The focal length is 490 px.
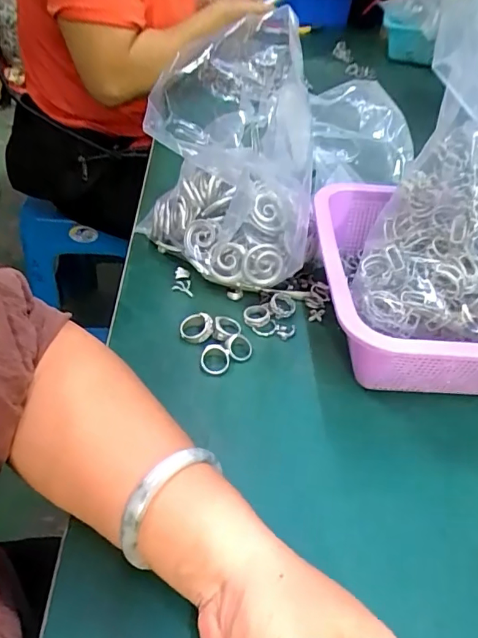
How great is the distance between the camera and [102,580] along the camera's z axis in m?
0.262

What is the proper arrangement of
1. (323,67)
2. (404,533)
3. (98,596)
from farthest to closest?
(323,67)
(404,533)
(98,596)

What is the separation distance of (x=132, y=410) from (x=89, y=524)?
6.8 centimetres

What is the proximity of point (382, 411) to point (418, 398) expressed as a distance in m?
0.036

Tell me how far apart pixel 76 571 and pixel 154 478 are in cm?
7.7

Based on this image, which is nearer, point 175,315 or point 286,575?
point 286,575

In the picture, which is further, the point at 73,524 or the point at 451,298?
the point at 451,298

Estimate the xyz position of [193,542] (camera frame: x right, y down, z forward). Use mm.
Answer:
(-21, 104, 224)

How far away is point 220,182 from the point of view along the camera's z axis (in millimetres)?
462

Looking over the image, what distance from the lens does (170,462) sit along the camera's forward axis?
0.251 meters

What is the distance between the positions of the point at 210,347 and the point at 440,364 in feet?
0.567

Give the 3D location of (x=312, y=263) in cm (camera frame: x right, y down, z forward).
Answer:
(7.4, -5.5, 48.9)

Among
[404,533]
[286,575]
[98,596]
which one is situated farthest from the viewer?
[404,533]

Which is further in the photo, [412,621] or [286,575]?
[412,621]

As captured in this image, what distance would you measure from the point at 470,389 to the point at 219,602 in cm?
26.3

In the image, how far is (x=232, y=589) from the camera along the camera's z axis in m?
0.206

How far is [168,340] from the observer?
409 mm

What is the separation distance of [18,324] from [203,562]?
0.159m

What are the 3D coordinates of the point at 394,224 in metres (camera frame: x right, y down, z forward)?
(0.127, -0.076, 0.396)

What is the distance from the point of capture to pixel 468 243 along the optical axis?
0.343 m

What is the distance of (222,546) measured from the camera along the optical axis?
0.218m

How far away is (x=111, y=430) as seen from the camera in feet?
0.881

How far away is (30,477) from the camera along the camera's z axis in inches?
11.08
